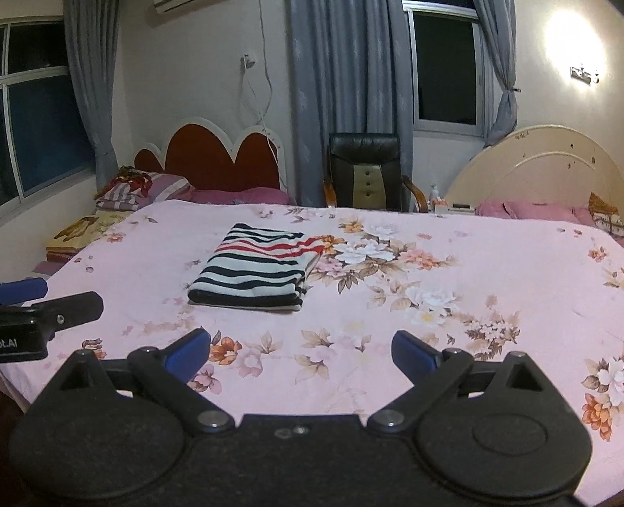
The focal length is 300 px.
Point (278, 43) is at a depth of 66.9in.
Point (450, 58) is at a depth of 62.4in.
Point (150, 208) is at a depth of 37.7in.
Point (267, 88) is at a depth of 74.0in.
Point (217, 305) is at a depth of 21.0in.
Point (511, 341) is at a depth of 16.0in.
